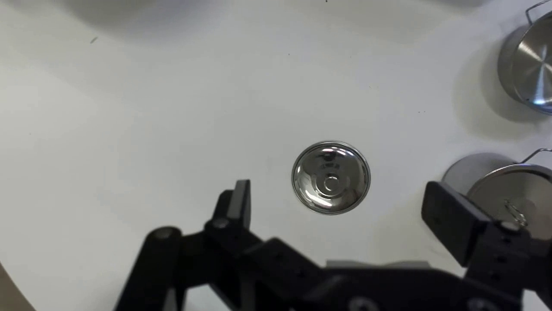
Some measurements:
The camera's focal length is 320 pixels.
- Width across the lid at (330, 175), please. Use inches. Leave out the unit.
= 3.7
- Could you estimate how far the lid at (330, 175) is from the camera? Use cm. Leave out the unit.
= 38.5
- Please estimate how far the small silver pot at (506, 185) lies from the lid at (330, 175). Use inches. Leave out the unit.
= 6.9
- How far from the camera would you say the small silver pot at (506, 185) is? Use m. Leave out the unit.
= 0.302
